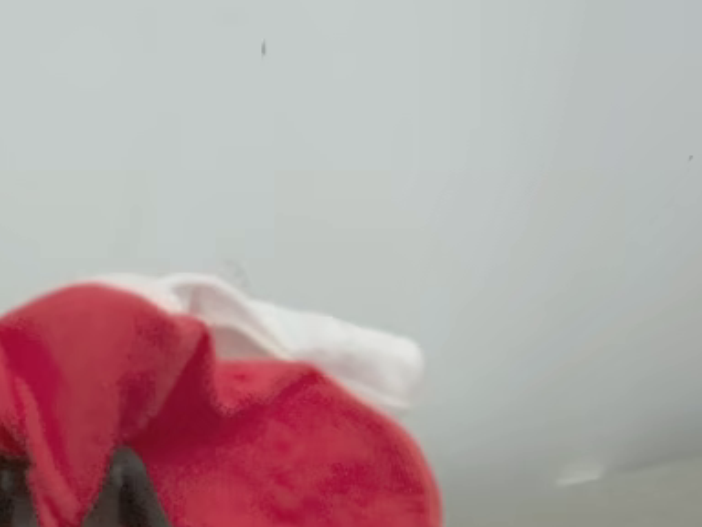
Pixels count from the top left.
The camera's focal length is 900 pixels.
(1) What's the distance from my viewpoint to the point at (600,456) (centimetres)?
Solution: It's about 119.3 cm away.
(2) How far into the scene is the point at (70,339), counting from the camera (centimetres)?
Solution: 9.8 cm.
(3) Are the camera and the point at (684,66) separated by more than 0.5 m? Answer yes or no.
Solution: yes
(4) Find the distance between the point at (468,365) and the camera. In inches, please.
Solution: Somewhere near 37.8 in.
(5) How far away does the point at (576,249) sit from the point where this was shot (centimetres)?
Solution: About 100.2 cm from the camera.
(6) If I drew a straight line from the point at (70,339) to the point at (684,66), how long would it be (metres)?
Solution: It comes to 0.977 m.
